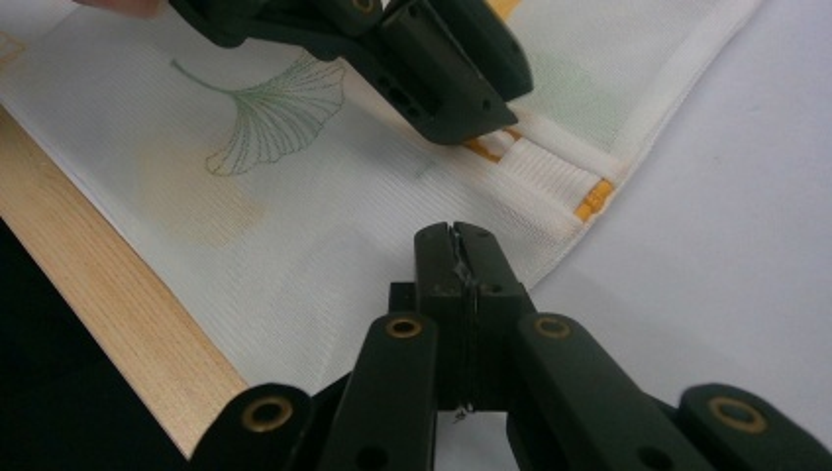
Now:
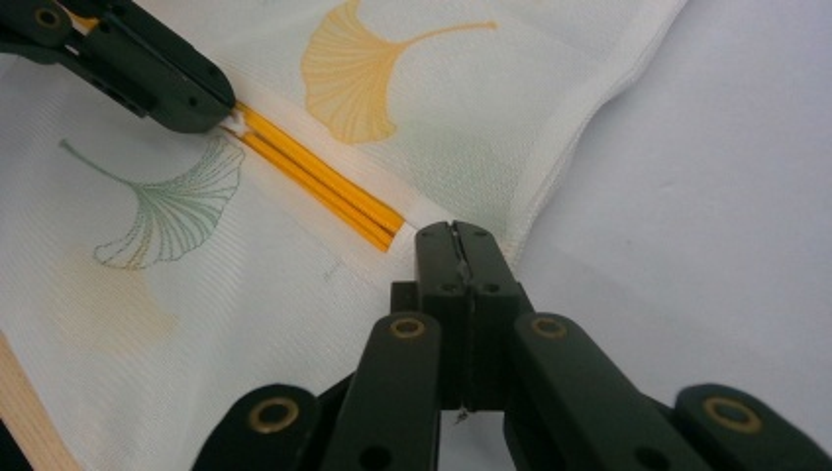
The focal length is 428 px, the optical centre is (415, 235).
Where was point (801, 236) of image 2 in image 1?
out of view
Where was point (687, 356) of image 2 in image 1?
[778, 266]
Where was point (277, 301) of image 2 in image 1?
[386, 199]
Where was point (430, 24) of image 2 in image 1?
out of view
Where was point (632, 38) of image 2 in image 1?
out of view
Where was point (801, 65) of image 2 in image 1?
out of view
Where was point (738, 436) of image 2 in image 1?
on the gripper
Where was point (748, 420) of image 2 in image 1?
on the gripper
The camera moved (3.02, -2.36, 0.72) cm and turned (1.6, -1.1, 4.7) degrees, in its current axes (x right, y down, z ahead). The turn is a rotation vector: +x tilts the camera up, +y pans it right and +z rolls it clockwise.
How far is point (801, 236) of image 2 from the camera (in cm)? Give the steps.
In image 1: out of view, so can't triangulate
Depth by eye ~ 9.8 cm
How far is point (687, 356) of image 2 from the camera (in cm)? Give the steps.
In image 1: (778, 266)
Lens distortion: small
Corrected for the turn = (778, 266) rotated by (-1.6, 1.1, -4.7) degrees = (795, 248)
Parallax in x = 795 - 687 = 108 px
Pixels from centre = 795 - 415 = 380 px
Depth = (focal length * move right - pixels from centre * move ahead) / parallax = (428 * 3.02 - 380 * 0.72) / 108 = (1292.56 - 273.6) / 108 = 1018.96 / 108 = 9.4 cm
